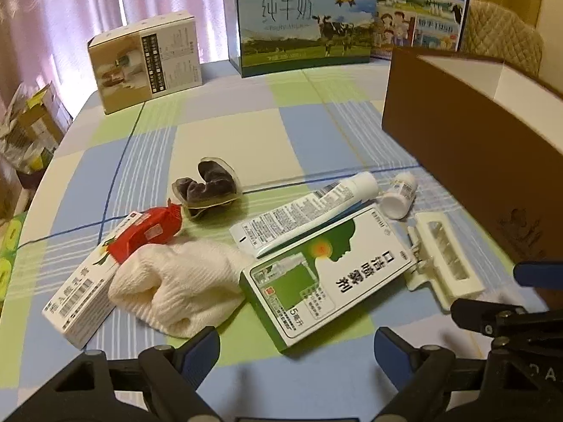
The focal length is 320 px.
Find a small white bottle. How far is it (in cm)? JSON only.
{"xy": [399, 193], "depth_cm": 27.1}
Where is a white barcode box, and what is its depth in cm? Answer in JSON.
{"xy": [81, 299], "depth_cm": 19.7}
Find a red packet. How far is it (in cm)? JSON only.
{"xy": [146, 235], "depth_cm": 20.9}
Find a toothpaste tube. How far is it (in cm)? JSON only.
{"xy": [306, 218], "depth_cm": 27.2}
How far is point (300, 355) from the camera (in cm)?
20.5
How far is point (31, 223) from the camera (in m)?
0.28
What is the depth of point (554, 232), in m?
0.20
